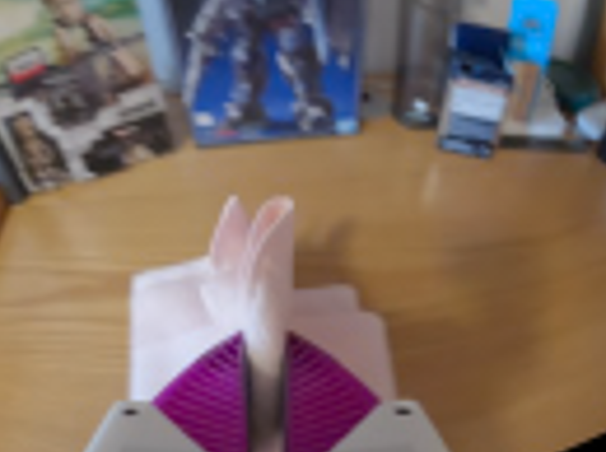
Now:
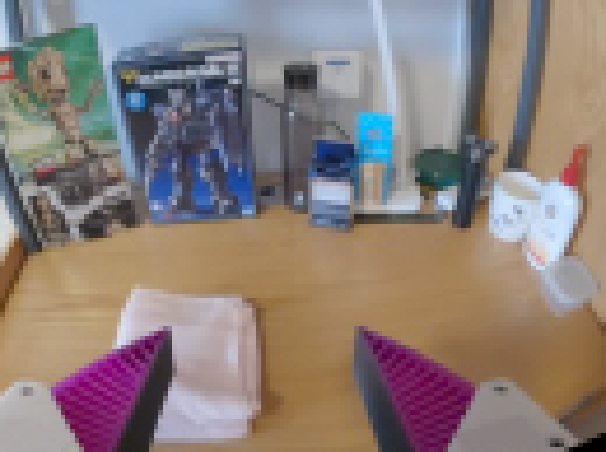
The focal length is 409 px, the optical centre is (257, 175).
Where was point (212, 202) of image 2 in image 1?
[293, 112]
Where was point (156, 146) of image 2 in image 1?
[209, 20]
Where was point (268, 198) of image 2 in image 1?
[368, 107]
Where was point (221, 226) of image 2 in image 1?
[305, 148]
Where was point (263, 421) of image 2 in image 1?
out of view
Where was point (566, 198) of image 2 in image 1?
out of view
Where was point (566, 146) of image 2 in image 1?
out of view
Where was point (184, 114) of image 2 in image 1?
out of view
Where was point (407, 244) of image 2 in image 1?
[562, 182]
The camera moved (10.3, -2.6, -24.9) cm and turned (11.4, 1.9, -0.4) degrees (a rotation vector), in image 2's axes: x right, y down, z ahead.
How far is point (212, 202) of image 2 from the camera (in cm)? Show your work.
Match in image 1: (293, 112)
Lens distortion: small
Corrected for the turn = (293, 112) rotated by (-11.4, -1.9, 0.4) degrees = (279, 194)
Shift in x = 279 - 212 = 67 px
Pixels from centre = 279 - 257 = 22 px
Depth = (focal length * move right - pixels from centre * move ahead) / shift = (409 * 10.3 - 22 * (-24.9)) / 67 = (4212.7 - (-547.8)) / 67 = 4760.5 / 67 = 71.1 cm
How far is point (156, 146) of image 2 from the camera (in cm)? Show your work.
Match in image 1: (209, 20)
Lens distortion: too large to triangulate
Estimated depth: about 63.7 cm
